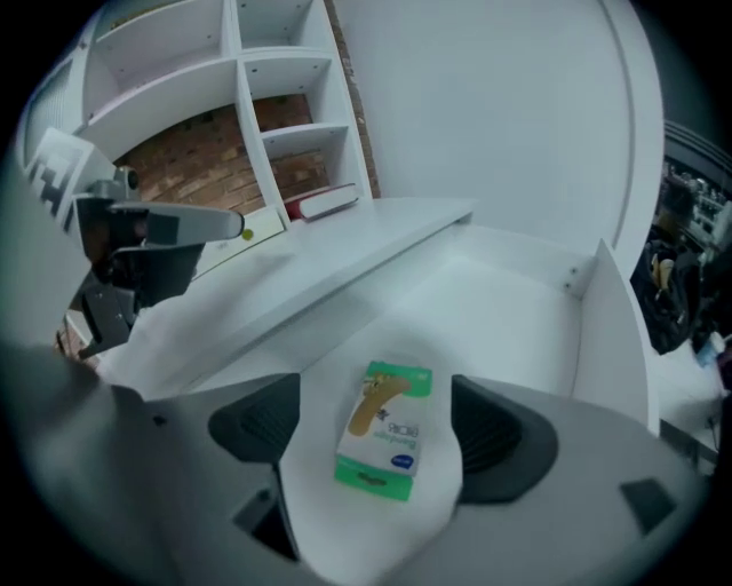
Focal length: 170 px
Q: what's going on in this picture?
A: a gripper is held over an open white drawer with a small packet inside, and there are white shelves against a brick wall behind it.
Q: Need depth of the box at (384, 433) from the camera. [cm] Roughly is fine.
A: 12 cm
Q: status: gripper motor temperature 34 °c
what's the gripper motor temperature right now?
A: the gripper motor is at 34 °c.
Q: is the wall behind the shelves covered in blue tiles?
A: no, the wall behind the shelves is brick, not blue tiles.
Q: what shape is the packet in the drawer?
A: flat and rectangular
